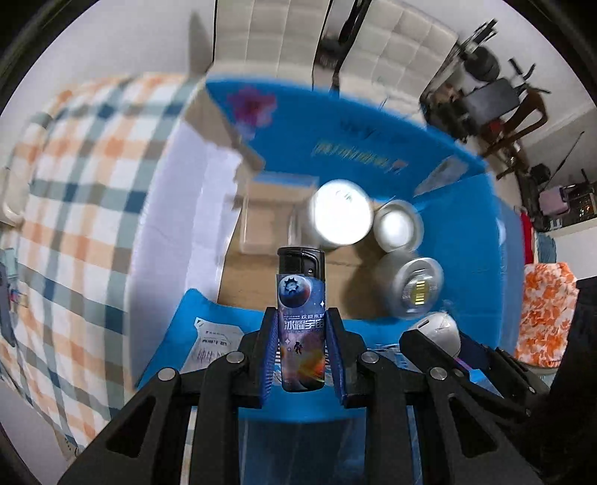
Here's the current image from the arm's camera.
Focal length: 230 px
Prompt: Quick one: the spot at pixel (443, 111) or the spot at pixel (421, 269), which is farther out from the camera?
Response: spot at pixel (443, 111)

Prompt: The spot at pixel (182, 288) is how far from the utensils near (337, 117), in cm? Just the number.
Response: not in this picture

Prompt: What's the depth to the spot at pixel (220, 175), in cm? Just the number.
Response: 21.0

